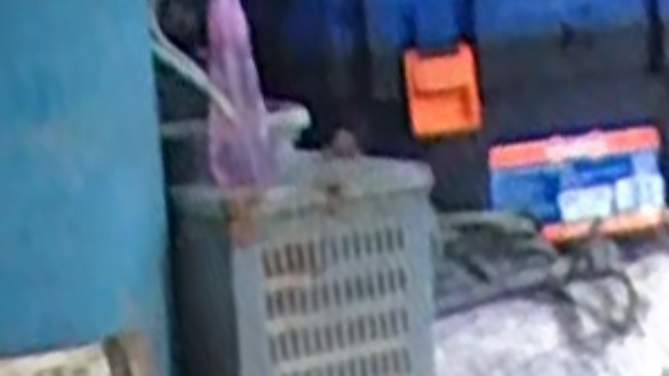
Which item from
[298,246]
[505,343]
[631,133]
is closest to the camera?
[298,246]

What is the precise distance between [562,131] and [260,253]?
39.9 cm

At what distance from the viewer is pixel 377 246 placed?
3.262 ft

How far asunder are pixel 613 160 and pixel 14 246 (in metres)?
0.569

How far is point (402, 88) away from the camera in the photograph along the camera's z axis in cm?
119.3

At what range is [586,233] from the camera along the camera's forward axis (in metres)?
1.269

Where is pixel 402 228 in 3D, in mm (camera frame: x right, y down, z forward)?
(44, 26, 1005)

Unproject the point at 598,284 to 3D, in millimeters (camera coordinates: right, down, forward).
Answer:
(209, 77, 1227)

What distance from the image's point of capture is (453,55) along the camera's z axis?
119.5cm

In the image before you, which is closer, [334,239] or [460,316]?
[334,239]

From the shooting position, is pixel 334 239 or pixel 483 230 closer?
pixel 334 239

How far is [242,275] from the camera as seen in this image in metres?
0.938

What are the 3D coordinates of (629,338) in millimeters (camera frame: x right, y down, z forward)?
(218, 111, 1143)

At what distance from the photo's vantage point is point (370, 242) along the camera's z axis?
3.252 ft

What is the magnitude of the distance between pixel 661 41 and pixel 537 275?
216 mm

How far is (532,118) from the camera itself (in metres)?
1.244

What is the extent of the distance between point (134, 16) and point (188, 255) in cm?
14.2

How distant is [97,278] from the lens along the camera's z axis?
3.206 feet

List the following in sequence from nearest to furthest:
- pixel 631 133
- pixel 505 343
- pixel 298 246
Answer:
pixel 298 246 → pixel 505 343 → pixel 631 133

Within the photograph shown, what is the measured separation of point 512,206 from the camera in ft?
4.096

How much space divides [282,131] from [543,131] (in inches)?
8.75

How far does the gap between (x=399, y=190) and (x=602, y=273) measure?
0.304 metres

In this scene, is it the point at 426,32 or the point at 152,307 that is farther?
the point at 426,32
